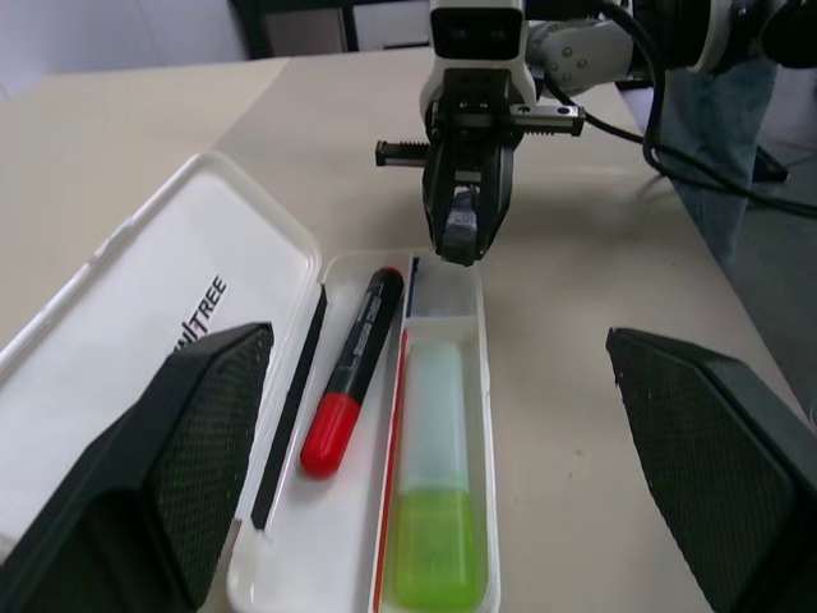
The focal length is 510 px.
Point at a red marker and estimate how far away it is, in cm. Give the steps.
Position in the image: (354, 370)
Endpoints: (334, 366), (370, 380)
Span in the image = √((370 - 334)² + (380 - 366)²) = 39 px
True span ≈ 1.7 cm
Depth = focal length × true span / span in the image = 510 × 1.7 / 39 = 22.2 cm
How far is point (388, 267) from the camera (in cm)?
27.8
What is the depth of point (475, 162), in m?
0.253
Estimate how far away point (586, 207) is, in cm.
33.7
